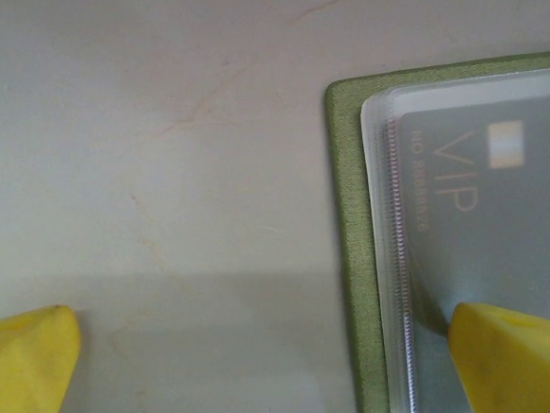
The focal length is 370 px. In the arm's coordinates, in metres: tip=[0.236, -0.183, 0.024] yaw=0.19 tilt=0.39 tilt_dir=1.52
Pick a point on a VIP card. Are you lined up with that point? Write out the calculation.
VIP card: pixel (468, 197)
Spot straight below the gripper: (259, 310)
Error right in the image ≈ 0.054 m
Error up in the image ≈ 0.030 m
Image right, in the arm's axes = (cos(yaw), sin(yaw)) = (cos(0.19), sin(0.19)) = (0.982, 0.189)
Image up, in the arm's axes = (-sin(yaw), cos(yaw)) = (-0.189, 0.982)
Move = error right · image right + error up · image up = 0.054 · (0.982, 0.189) + 0.030 · (-0.189, 0.982) = (0.047, 0.040) m
Target = tip + move = (0.236, -0.183) + (0.047, 0.040) = (0.283, -0.143) m
Length of the move = √(0.047² + 0.040²) = 0.062 m
Lined up (within 0.02 m)? 0.062 ≥ 0.02, so no
